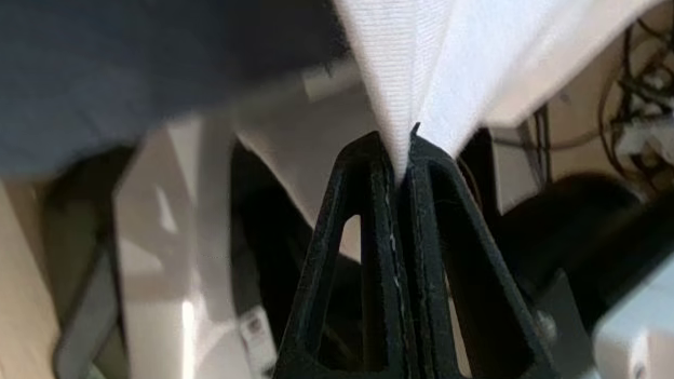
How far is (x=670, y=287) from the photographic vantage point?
377 millimetres

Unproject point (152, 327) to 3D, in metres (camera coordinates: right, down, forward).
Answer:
(-0.142, 0.106, 0.541)

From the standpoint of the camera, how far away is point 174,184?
0.514 metres

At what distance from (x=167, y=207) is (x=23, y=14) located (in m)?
0.396

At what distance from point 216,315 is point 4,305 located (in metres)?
0.276

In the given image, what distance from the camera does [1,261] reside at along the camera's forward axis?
2.263 feet

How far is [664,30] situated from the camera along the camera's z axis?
1360 mm

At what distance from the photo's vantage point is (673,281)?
0.380m

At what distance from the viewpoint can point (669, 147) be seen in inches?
56.39

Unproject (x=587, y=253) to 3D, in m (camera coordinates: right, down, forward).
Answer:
(0.154, 0.039, 0.434)

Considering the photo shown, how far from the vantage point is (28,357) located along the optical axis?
738mm

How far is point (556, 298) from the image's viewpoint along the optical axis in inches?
15.13

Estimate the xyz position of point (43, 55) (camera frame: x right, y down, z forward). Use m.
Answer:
(-0.059, -0.027, 0.139)

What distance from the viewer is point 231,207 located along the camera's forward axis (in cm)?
56.3
